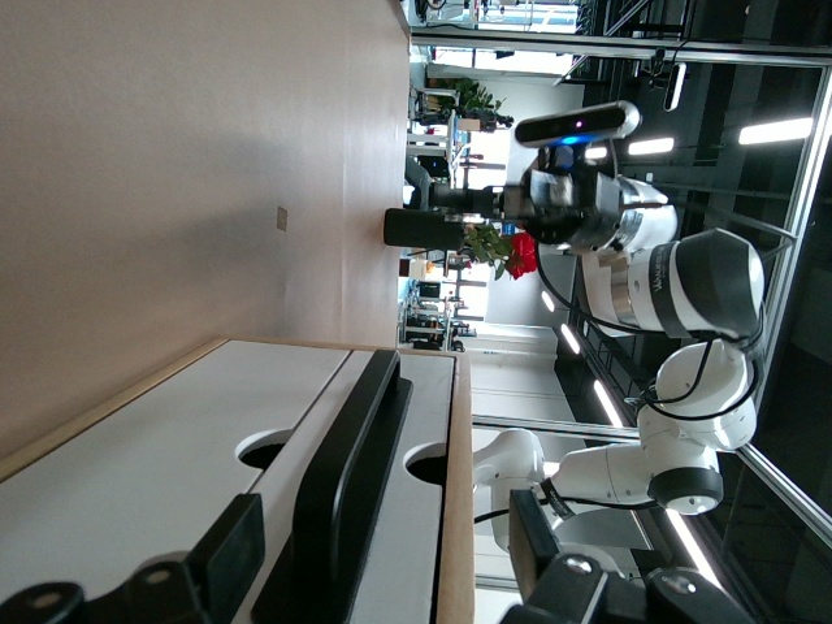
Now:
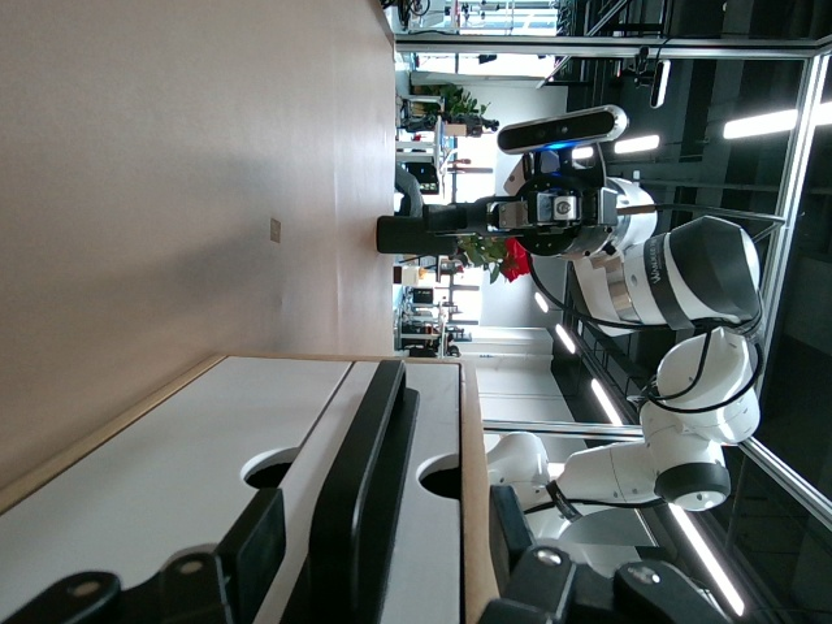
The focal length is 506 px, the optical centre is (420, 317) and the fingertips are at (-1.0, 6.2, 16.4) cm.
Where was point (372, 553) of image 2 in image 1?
[353, 531]
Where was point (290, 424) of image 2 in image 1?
[286, 407]
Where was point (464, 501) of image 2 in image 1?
[447, 487]
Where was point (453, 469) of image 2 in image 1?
[440, 457]
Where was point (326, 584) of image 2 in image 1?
[308, 555]
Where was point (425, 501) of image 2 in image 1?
[410, 485]
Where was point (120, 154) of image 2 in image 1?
[132, 138]
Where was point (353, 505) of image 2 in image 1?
[336, 485]
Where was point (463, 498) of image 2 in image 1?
[446, 484]
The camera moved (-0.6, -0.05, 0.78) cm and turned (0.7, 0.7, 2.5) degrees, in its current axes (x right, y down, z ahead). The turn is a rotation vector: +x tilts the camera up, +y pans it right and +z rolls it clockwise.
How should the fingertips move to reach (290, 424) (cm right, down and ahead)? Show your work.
Match in image 1: (286, 407)
Lens distortion: small
Without the rotation = (286, 407) rotated by (-0.7, -0.7, -2.5) degrees = (283, 420)
Disparity in x = 283 - 290 = -7 px, too small to triangulate
Depth by eye: about 28.4 cm
Right of the camera = (x - centre x) * depth / focal length = (290 - 420) * 28.4 / 506 = -7.3 cm
Down from the camera = (y - centre y) * depth / focal length = (424 - 317) * 28.4 / 506 = 6.0 cm
From the fingertips = (right, down, depth) - fingertips = (-7.3, 6.0, 28.4) - (-1.0, 6.2, 16.4) = (-6.3, -0.2, 12.0) cm
Is that point where the fingertips would close? no
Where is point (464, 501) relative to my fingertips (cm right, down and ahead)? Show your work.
Match in image 1: (447, 487)
Lens distortion: small
Without the rotation = (447, 487) rotated by (-0.7, -0.7, -2.5) degrees = (448, 493)
Disparity in x = 448 - 464 = -16 px
Pixels from centre = 448 - 420 = 28 px
Depth = (focal length * move right - pixels from centre * move ahead) / disparity = (506 * (-0.6) - 28 * 0.78) / (-16) = (-303.6 - 21.84) / (-16) = -325.44 / (-16) = 20.3 cm
Right of the camera = (x - centre x) * depth / focal length = (464 - 420) * 20.3 / 506 = 1.8 cm
Down from the camera = (y - centre y) * depth / focal length = (501 - 317) * 20.3 / 506 = 7.4 cm
From the fingertips = (right, down, depth) - fingertips = (1.8, 7.4, 20.3) - (-1.0, 6.2, 16.4) = (2.8, 1.2, 3.9) cm
Is that point where the fingertips would close? no
